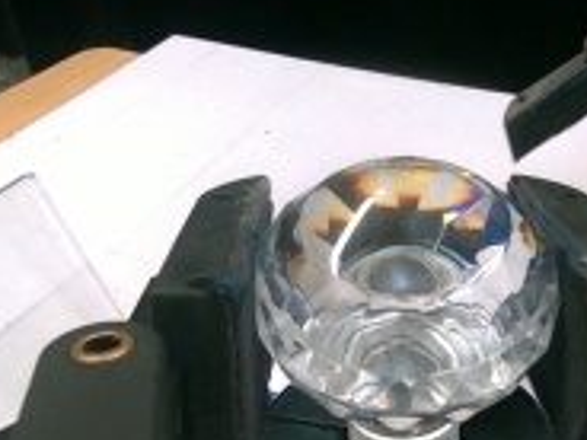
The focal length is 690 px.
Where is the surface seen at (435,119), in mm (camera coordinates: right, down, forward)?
(103, -72, 501)

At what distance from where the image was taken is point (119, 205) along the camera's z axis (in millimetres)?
430

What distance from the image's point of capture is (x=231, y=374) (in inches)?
3.23

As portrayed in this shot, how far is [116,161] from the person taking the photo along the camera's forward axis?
0.474 metres

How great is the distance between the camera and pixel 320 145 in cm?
48.0

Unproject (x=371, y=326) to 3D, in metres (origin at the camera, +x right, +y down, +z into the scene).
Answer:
(0.010, 0.013, 0.083)

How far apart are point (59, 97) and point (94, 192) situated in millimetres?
177

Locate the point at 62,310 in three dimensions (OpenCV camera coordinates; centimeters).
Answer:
(-9.5, 3.8, 29.5)

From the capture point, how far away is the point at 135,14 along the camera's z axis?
1.328 meters

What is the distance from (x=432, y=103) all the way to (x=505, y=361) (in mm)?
461

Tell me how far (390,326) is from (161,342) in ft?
0.088

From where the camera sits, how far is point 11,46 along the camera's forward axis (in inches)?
95.03

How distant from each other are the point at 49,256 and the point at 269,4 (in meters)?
0.871

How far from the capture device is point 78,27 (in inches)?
56.27

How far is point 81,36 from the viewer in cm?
144.0

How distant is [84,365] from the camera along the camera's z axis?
0.075 m

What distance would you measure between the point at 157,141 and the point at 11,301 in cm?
23.3
